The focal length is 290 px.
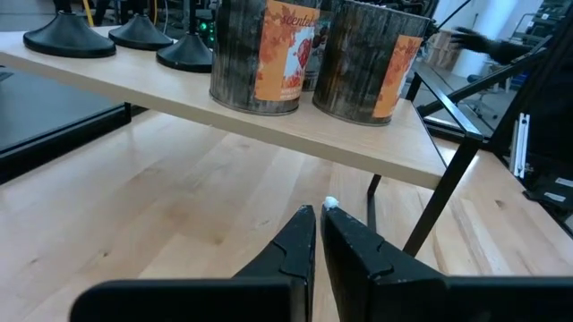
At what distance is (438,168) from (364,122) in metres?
0.072

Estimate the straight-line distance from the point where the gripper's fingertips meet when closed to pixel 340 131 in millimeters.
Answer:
126

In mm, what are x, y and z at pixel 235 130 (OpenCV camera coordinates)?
(-38, -24, 210)

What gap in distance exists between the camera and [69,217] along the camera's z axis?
0.286m

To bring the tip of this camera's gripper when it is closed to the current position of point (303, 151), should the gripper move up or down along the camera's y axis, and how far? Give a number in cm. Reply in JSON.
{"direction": "up", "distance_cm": 2.8}

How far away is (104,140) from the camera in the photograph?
413 mm

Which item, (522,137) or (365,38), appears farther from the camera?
(522,137)

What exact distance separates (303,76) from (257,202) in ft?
0.600

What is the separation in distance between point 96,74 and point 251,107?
126 millimetres

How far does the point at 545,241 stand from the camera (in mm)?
413

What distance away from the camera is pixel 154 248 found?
0.902 ft

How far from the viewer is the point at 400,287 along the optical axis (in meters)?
0.047

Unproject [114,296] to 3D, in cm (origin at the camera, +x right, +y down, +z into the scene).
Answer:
(-2.2, 1.6, 3.5)

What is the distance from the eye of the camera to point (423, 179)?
7.64 inches

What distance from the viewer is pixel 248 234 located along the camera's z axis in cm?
31.2

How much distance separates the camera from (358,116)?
0.245m

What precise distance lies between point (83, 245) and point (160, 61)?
0.186 metres

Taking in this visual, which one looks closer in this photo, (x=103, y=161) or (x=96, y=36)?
(x=96, y=36)

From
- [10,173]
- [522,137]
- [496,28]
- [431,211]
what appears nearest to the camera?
[431,211]

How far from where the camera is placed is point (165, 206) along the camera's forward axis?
0.326 m

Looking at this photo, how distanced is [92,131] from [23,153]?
0.301 ft

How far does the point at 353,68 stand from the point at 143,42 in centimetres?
22.9

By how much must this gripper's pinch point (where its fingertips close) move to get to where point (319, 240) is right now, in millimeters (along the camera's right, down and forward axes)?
(24, 67, 216)

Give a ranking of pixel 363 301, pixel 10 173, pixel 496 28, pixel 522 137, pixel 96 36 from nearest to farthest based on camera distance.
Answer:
1. pixel 363 301
2. pixel 96 36
3. pixel 10 173
4. pixel 522 137
5. pixel 496 28

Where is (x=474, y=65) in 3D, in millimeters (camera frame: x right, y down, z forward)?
(2745, -1455, 4251)

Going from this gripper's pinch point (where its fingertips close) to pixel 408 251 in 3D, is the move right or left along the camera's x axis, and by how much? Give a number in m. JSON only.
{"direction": "right", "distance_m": 0.084}

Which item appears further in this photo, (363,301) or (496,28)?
(496,28)
